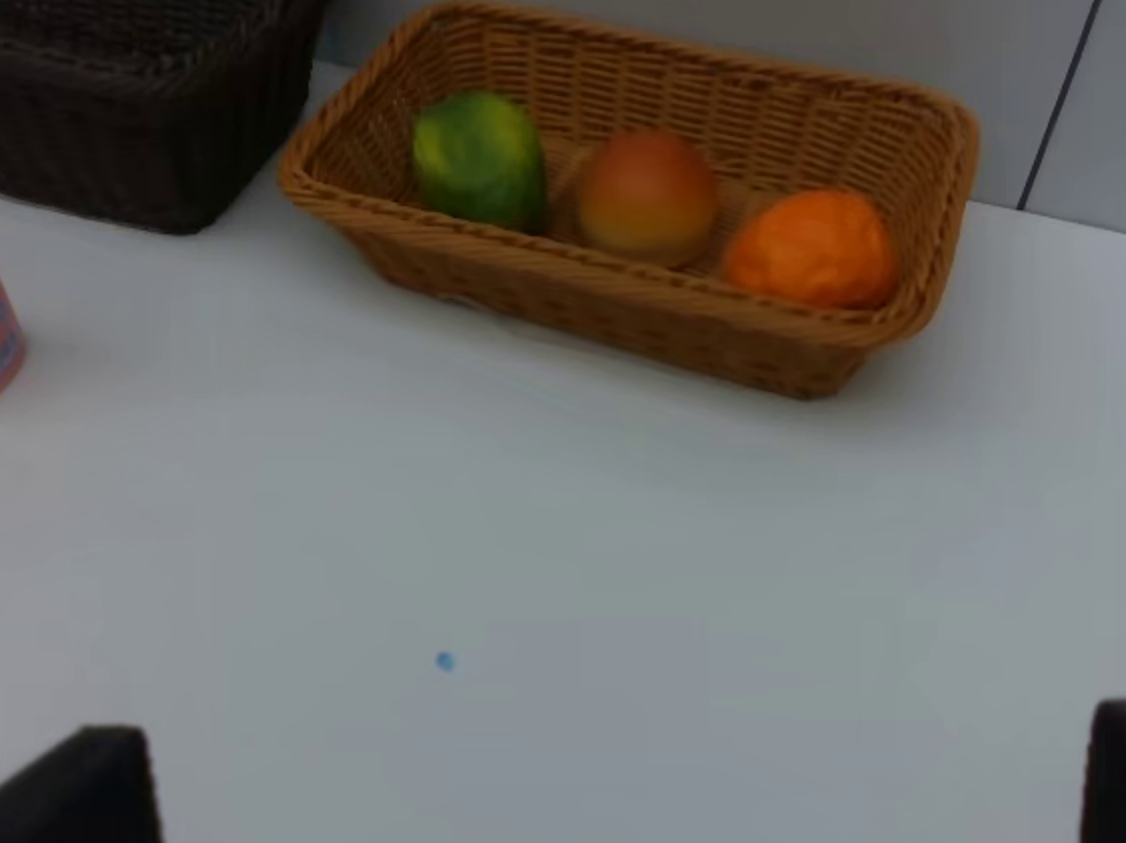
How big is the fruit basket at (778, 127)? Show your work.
True size ≈ 28.0 cm
Edges: (324, 109), (950, 265)
Size in pixels = √((950 - 324)² + (265 - 109)²) = 645 px
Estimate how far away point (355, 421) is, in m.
0.510
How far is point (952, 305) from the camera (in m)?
0.583
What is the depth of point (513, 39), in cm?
60.6
